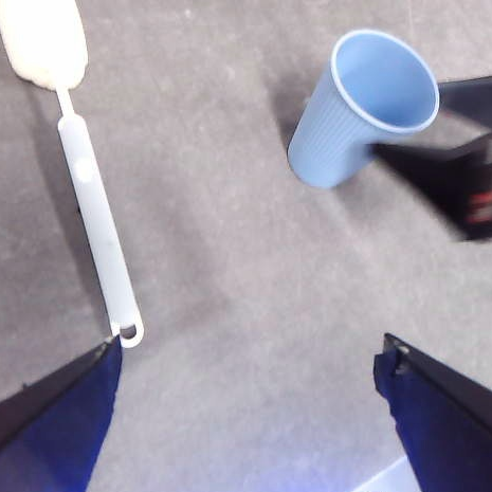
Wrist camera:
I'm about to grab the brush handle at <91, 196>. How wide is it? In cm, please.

1.9 cm

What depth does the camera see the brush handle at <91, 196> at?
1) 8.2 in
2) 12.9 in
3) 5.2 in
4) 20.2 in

2

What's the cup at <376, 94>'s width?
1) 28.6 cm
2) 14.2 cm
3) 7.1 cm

3

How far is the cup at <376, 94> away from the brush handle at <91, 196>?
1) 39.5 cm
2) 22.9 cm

2

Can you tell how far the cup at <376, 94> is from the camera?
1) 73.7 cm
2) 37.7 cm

2

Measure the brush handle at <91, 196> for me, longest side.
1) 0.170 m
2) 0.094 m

1

